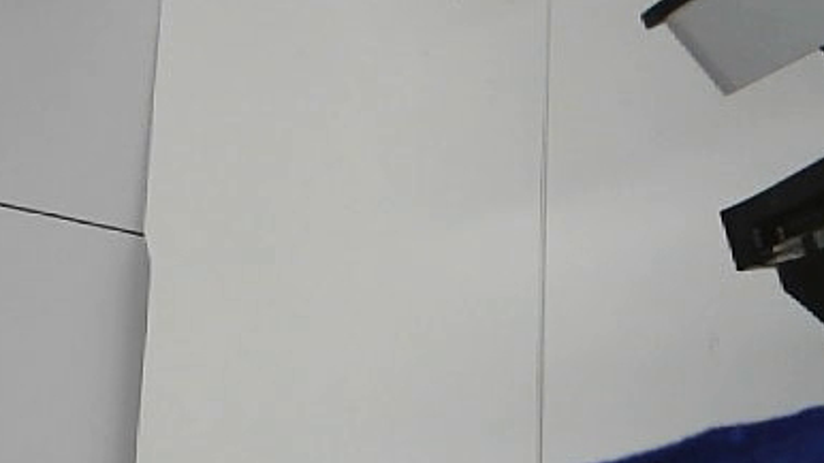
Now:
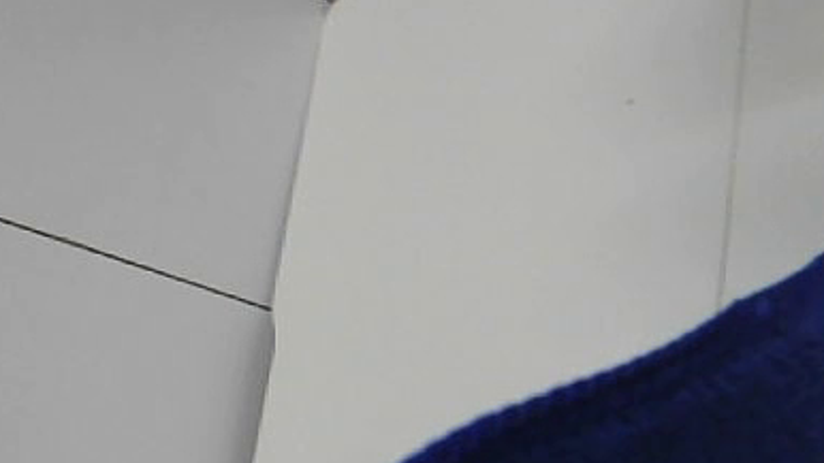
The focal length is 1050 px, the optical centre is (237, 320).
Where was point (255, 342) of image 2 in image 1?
[133, 266]
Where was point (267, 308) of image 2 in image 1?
[140, 233]
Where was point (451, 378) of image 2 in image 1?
[319, 279]
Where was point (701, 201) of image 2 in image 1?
[523, 84]
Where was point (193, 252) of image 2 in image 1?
[62, 187]
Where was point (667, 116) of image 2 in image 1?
[487, 7]
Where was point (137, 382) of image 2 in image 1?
[21, 321]
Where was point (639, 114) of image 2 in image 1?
[463, 7]
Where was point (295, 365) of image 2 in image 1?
[175, 287]
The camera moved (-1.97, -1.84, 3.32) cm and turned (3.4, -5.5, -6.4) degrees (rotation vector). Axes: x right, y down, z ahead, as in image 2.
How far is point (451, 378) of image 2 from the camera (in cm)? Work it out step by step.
Same point in image 1: (319, 279)
Lens distortion: small
Corrected for the turn = (319, 279) rotated by (-3.4, 5.5, 6.4) degrees = (422, 356)
Shift in x = 422 - 451 = -29 px
Pixels from centre = 422 - 237 = 185 px
Depth = (focal length * move right - pixels from centre * move ahead) / shift = (1050 * (-1.97) - 185 * 3.32) / (-29) = (-2068.5 - 614.2) / (-29) = -2682.7 / (-29) = 92.5 cm
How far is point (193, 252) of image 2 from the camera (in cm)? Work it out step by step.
Same point in image 1: (62, 187)
Lens distortion: small
Corrected for the turn = (62, 187) rotated by (-3.4, 5.5, 6.4) degrees = (177, 238)
Shift in x = 177 - 193 = -16 px
Pixels from centre = 177 - 237 = -60 px
Depth = (focal length * move right - pixels from centre * move ahead) / shift = (1050 * (-1.97) - (-60) * 3.32) / (-16) = (-2068.5 - (-199.2)) / (-16) = -1869.3 / (-16) = 116.8 cm
